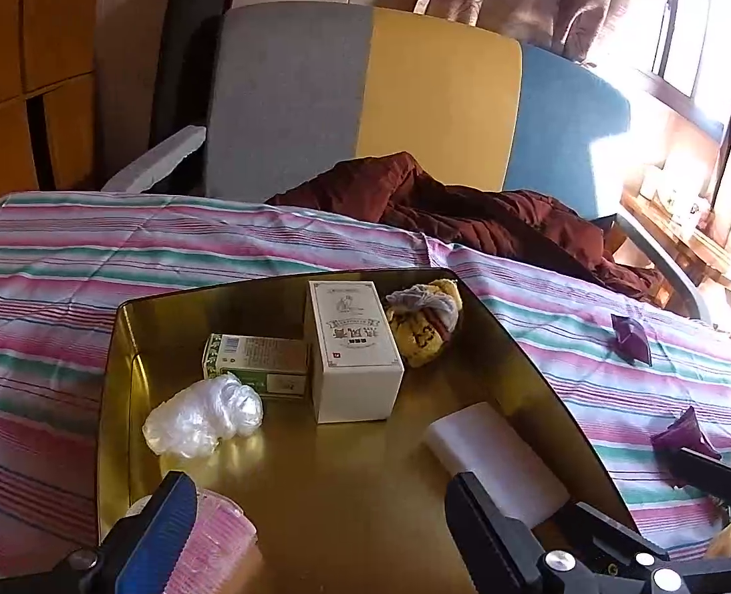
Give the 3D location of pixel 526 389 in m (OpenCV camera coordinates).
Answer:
(0.116, 0.062, 0.272)

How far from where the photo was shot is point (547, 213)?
0.650 meters

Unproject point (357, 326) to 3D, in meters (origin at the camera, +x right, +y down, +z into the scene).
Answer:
(-0.006, 0.020, 0.273)

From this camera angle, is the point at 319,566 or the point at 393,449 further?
the point at 393,449

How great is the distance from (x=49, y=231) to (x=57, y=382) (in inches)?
11.83

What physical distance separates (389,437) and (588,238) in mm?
564

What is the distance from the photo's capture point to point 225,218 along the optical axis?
47.9 cm

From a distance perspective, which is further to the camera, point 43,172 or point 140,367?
point 43,172

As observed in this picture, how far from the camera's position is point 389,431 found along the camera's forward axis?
0.877 ft

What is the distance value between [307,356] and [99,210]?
422 millimetres

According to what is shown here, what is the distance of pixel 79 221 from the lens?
45.2cm

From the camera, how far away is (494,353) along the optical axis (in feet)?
0.994

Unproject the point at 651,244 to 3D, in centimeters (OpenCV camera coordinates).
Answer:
(73.5, -16.7, 86.6)

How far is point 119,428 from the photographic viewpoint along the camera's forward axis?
20.5 cm

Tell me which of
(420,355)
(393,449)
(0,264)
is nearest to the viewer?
(393,449)

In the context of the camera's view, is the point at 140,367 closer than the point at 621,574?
No

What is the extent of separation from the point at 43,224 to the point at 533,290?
0.652 metres

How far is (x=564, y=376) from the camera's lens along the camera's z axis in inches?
13.85

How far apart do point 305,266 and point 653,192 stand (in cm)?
141.3

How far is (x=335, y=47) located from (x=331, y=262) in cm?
71.3

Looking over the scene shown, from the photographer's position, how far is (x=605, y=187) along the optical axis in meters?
0.996

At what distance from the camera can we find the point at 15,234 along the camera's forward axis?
16.43 inches

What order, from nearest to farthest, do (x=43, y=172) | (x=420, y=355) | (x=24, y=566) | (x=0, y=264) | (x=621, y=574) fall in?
(x=621, y=574) → (x=24, y=566) → (x=420, y=355) → (x=0, y=264) → (x=43, y=172)
